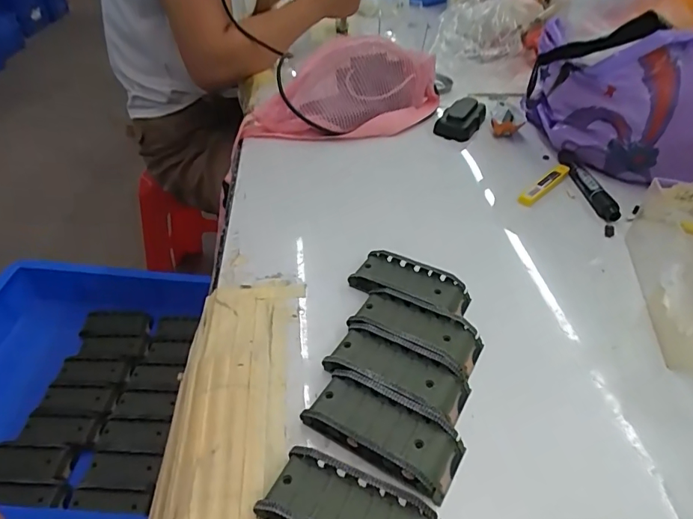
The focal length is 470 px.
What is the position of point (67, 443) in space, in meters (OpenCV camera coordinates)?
(-0.345, 0.228, 0.586)

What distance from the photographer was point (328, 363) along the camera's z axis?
33.9cm

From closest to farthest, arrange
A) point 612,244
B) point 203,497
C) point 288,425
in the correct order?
point 203,497, point 288,425, point 612,244

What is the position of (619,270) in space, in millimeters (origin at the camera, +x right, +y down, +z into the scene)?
(261, 10, 453)

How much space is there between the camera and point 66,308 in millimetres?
734

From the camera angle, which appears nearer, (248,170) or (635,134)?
(635,134)

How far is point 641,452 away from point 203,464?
0.904ft

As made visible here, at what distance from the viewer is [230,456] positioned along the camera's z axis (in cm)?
28.5

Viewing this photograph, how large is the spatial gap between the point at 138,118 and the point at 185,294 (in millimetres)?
432

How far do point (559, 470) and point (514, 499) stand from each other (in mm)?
37

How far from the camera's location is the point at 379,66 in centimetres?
67.0

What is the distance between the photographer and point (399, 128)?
0.659 meters

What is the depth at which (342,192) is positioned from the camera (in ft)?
2.215

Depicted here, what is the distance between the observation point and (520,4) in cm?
90.6

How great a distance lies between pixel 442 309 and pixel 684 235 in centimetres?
29.7

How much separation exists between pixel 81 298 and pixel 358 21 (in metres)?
0.876

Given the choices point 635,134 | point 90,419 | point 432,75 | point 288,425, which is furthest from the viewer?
point 432,75

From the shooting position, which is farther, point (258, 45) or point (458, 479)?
point (258, 45)

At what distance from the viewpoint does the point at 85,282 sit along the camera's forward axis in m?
0.738

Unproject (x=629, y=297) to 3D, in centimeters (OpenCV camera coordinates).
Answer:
(25.4, 3.4, 42.4)

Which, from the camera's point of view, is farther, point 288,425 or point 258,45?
point 258,45

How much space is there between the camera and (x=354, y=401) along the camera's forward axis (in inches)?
12.47

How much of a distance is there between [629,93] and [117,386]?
2.422 feet
